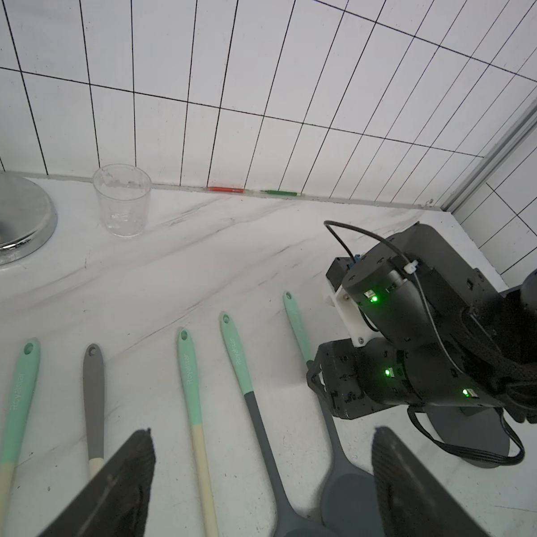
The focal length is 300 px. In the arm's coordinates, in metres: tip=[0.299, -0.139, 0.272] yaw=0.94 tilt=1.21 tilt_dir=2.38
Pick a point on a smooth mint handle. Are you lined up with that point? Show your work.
Smooth mint handle: pixel (227, 325)
Where the gripper would land if it went straight down: (173, 513)
Error right in the picture ≈ 0.037 m
Error up in the picture ≈ 0.189 m
Picture right, in the arm's axes = (cos(yaw), sin(yaw)) = (cos(0.94), sin(0.94)) = (0.590, 0.808)
Picture up, in the arm's axes = (-sin(yaw), cos(yaw)) = (-0.808, 0.590)
Move = error right * picture right + error up * picture up = 0.037 * (0.590, 0.808) + 0.189 * (-0.808, 0.590) = (-0.131, 0.141) m
Goal = tip + move = (0.299, -0.139) + (-0.131, 0.141) = (0.168, 0.002) m
Distance to move = sqrt((-0.131)^2 + 0.141^2) = 0.192 m
Lined up (within 0.02 m)? 0.192 >= 0.02, so no
